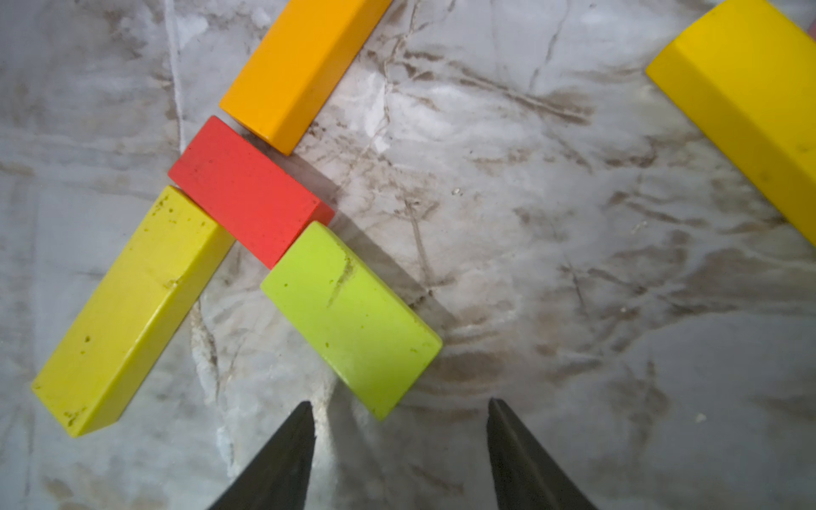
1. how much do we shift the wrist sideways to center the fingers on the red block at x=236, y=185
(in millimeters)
Just about 63mm left.
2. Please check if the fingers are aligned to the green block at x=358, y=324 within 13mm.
nope
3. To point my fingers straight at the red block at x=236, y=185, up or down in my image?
Shift up.
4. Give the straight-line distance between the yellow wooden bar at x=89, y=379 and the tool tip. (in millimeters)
I estimate 117mm.
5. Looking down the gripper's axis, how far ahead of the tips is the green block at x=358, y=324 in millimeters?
12mm more.
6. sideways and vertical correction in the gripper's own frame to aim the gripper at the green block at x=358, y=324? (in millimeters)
The gripper should go 15mm left and 26mm up.
